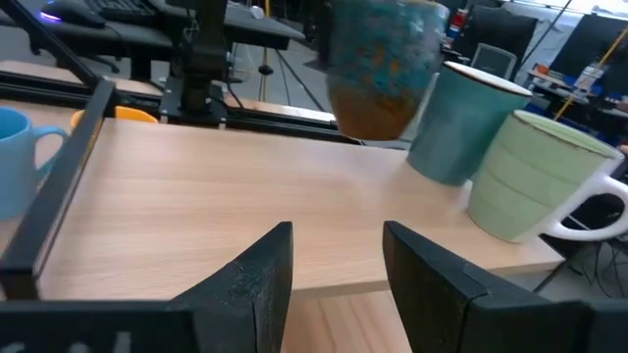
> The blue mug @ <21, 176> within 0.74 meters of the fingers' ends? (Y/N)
Y.
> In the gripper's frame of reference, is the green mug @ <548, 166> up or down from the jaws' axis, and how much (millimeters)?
23 millimeters down.
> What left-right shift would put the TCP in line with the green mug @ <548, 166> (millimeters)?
175 millimeters to the right.
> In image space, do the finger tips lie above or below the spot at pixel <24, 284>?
Above.
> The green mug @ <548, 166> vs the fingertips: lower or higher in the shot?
Higher.
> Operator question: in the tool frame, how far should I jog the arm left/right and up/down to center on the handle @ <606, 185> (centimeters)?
22.4 centimeters to the right / 3.8 centimeters down.
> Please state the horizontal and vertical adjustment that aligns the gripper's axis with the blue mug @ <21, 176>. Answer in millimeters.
317 millimeters to the left / 59 millimeters down.
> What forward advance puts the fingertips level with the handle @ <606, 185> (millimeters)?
136 millimeters.
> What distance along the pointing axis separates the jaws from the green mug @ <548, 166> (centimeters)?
14.0 centimeters.
